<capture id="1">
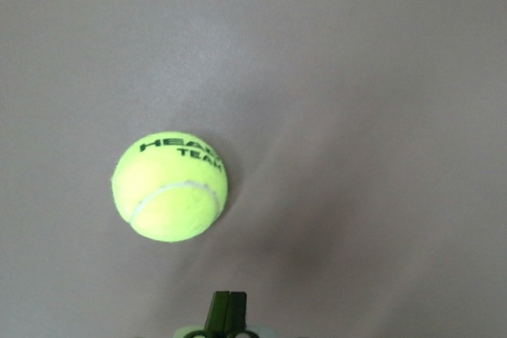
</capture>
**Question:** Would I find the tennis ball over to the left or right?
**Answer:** Left

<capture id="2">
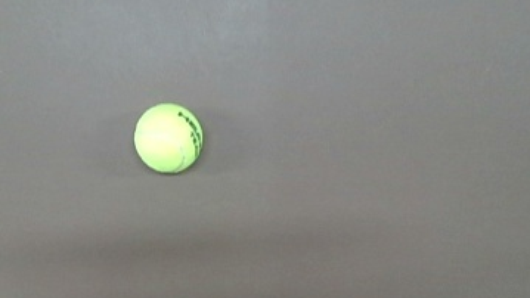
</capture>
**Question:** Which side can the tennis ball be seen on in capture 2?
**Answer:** Left

